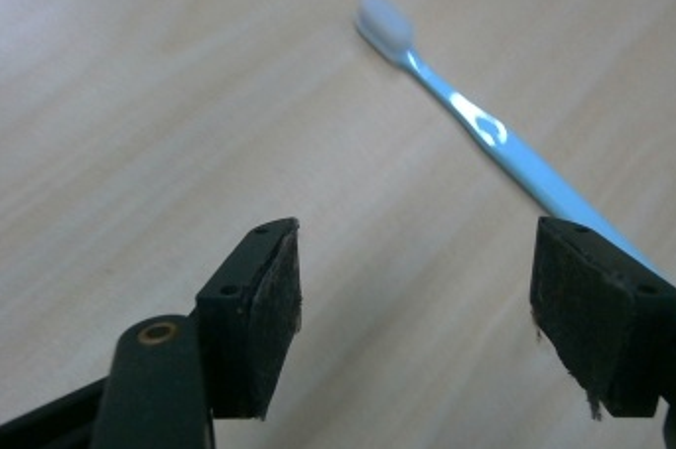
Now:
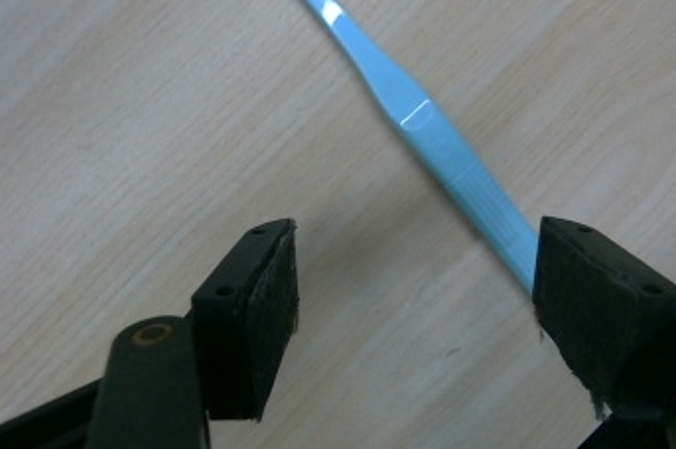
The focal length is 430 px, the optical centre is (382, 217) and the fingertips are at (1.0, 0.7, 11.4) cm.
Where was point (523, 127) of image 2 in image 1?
[581, 158]
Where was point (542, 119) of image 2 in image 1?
[595, 149]
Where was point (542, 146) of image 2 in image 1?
[600, 168]
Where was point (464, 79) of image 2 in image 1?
[532, 123]
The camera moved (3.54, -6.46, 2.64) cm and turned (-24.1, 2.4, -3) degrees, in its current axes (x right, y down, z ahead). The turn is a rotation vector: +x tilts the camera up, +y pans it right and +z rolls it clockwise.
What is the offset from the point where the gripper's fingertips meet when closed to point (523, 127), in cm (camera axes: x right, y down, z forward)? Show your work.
In image 1: (581, 158)
Lens distortion: small
With the camera's turn undone = (581, 158) rotated by (24.1, -2.4, 3) degrees = (597, -34)
Disparity in y = -34 - 127 = -161 px
Pixels from centre = -34 - 217 = -251 px
Depth = (focal length * move down - pixels from centre * move ahead) / disparity = (430 * (-6.46) - (-251) * 2.64) / (-161) = (-2777.8 - (-662.64)) / (-161) = -2115.16 / (-161) = 13.1 cm
Right of the camera = (x - centre x) * depth / focal length = (523 - 382) * 13.1 / 430 = 4.3 cm
Down from the camera = (y - centre y) * depth / focal length = (127 - 217) * 13.1 / 430 = -2.7 cm
Offset = (right, down, depth) - fingertips = (4.3, -2.7, 13.1) - (1.0, 0.7, 11.4) = (3.3, -3.4, 1.7) cm
Between the fingers? no
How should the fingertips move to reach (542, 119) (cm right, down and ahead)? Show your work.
In image 1: (595, 149)
Lens distortion: small
With the camera's turn undone = (595, 149) rotated by (24.1, -2.4, 3) degrees = (615, -45)
Disparity in y = -45 - 119 = -164 px
Pixels from centre = -45 - 217 = -262 px
Depth = (focal length * move down - pixels from centre * move ahead) / disparity = (430 * (-6.46) - (-262) * 2.64) / (-164) = (-2777.8 - (-691.68)) / (-164) = -2086.12 / (-164) = 12.7 cm
Right of the camera = (x - centre x) * depth / focal length = (542 - 382) * 12.7 / 430 = 4.7 cm
Down from the camera = (y - centre y) * depth / focal length = (119 - 217) * 12.7 / 430 = -2.9 cm
Offset = (right, down, depth) - fingertips = (4.7, -2.9, 12.7) - (1.0, 0.7, 11.4) = (3.7, -3.6, 1.3) cm
Between the fingers? no
